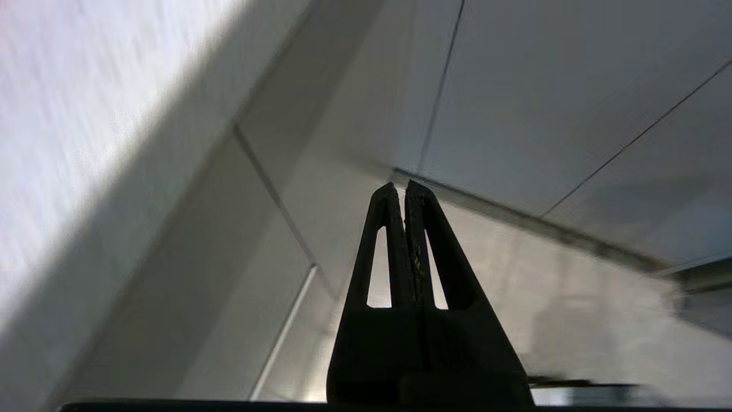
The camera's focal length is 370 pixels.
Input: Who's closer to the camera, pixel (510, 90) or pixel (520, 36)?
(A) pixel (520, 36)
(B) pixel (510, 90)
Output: A
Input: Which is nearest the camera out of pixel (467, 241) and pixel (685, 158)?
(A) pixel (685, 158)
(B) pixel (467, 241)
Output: A
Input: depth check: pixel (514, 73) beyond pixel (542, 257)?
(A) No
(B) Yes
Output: A
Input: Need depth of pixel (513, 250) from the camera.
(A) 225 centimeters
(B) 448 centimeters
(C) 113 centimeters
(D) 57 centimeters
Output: C
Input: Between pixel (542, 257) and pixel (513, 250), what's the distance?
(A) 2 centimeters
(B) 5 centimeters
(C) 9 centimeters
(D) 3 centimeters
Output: C
